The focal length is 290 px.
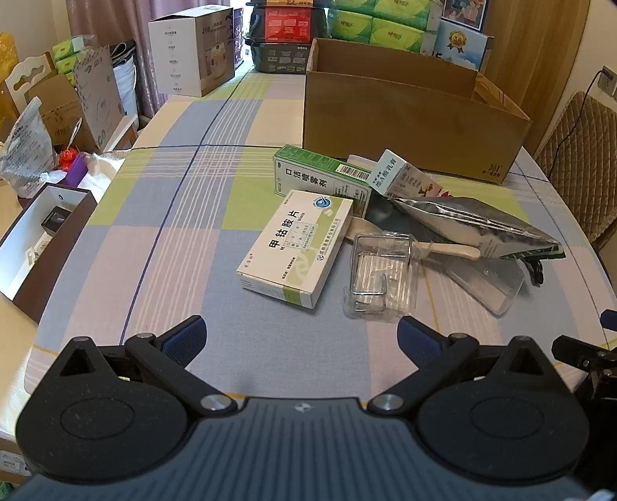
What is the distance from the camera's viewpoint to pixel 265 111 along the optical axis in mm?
487

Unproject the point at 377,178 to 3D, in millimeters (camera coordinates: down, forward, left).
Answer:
(-67, 265, -64)

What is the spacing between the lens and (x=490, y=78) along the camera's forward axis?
691 millimetres

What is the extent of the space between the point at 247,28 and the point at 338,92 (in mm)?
434

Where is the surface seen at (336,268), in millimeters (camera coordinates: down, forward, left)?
(18, 288, -27)

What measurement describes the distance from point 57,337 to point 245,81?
2.008 ft

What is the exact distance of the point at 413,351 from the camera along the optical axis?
11.7cm

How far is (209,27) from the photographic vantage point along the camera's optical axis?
427 mm

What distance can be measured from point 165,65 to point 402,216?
0.558 meters

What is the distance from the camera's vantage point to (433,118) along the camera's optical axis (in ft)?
1.096

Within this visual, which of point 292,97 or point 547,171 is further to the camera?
point 547,171

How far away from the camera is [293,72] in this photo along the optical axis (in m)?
0.616

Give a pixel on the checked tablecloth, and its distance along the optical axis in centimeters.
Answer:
[182,216], 32.0 centimeters

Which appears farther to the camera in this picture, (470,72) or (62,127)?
(62,127)

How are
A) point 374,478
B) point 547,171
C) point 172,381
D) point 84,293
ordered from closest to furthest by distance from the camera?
point 374,478, point 172,381, point 84,293, point 547,171

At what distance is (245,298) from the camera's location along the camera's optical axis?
0.262m

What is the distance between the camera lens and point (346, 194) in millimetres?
304

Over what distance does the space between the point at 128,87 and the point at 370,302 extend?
1.572 meters
